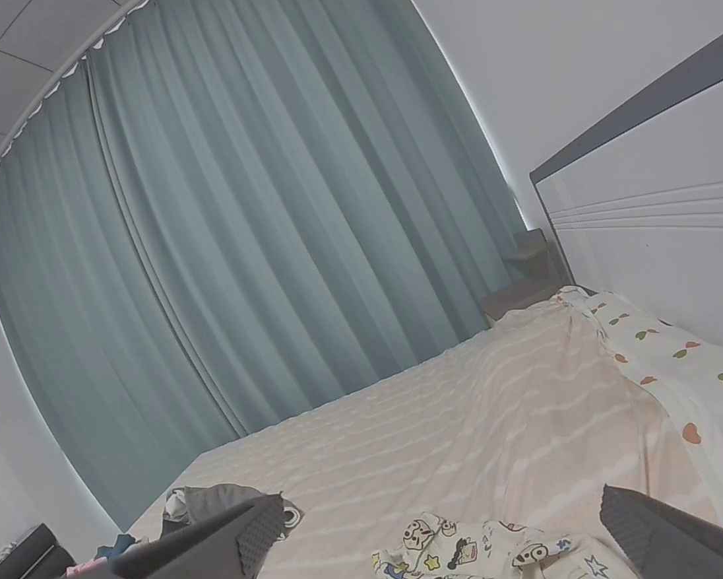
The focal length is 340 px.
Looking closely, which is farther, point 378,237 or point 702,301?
point 378,237

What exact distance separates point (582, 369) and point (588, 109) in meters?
0.50

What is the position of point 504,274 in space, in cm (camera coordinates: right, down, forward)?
(68.0, -8.1, 153.7)

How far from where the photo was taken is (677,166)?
33.9cm

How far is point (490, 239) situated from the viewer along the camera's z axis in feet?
4.99

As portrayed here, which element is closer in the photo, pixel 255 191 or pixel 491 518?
pixel 491 518

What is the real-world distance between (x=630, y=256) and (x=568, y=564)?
630 millimetres

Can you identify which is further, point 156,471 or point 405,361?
point 156,471

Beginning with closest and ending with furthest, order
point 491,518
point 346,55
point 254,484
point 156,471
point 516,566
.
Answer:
point 516,566 < point 491,518 < point 254,484 < point 346,55 < point 156,471

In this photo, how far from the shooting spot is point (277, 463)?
3.414 feet

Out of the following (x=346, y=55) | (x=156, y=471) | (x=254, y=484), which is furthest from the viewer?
(x=156, y=471)

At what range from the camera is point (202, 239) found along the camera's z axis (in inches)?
64.87

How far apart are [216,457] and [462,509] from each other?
144.6 cm

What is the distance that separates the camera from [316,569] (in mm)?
474

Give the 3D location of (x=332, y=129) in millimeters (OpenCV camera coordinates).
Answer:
(-150, -721, 1512)

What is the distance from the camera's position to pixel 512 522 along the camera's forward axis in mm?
305

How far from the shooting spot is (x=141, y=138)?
1.64m

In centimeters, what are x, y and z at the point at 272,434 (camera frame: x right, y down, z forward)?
(-39.0, 59.3, 136.7)

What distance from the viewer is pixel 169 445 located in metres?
1.80

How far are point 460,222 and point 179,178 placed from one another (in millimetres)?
1398

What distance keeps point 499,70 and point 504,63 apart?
79 millimetres

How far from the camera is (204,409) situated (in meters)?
1.73

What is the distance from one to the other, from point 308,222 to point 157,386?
122.6 centimetres
